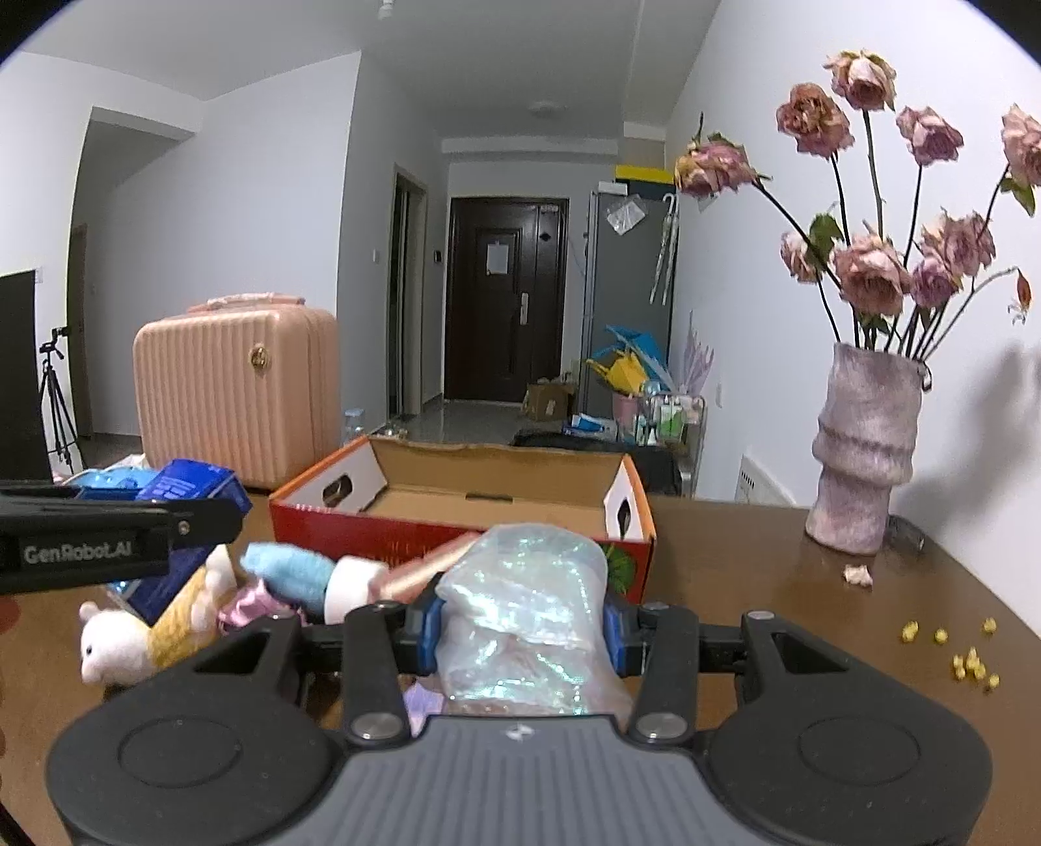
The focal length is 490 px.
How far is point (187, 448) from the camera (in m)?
0.55
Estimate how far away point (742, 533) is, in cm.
53.0
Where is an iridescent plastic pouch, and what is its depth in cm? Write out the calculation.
Pixel: (527, 612)
Opposite edges: (441, 622), (603, 623)
Apparent span = sqrt((603 - 441)^2 + (623 - 622)^2) = 162 px
Real span ≈ 3.7 cm
Distance = focal length * real span / apparent span = 490 * 3.7 / 162 = 11.2 cm
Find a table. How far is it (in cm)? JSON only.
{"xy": [749, 573], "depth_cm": 44.2}
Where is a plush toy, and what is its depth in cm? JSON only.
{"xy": [140, 635], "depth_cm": 21.9}
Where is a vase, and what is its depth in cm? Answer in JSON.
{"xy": [866, 456], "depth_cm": 43.5}
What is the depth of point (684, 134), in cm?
227.2
